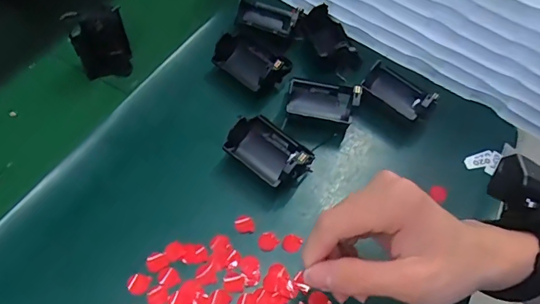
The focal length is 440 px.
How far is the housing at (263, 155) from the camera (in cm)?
40.1
